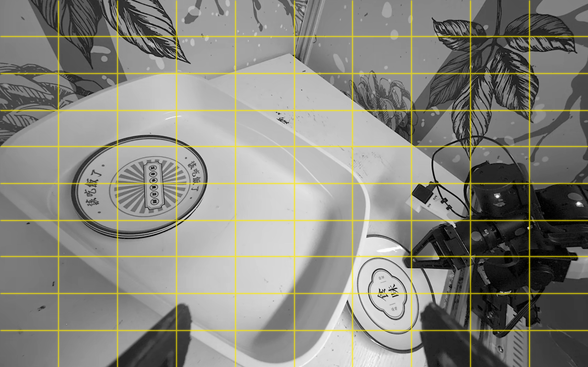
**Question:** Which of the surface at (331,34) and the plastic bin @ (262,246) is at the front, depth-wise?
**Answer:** The plastic bin @ (262,246)

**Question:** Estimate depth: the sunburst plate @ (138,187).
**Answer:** 39.2 cm

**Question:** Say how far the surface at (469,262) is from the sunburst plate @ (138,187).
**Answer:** 54.4 cm

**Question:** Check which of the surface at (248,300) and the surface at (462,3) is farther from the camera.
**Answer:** The surface at (462,3)

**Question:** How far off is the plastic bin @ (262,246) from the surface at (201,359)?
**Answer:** 15.8 cm

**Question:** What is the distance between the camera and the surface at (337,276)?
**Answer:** 35.5 cm

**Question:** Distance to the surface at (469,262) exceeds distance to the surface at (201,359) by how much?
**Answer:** 6.2 cm

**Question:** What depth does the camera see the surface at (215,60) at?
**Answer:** 61.7 cm

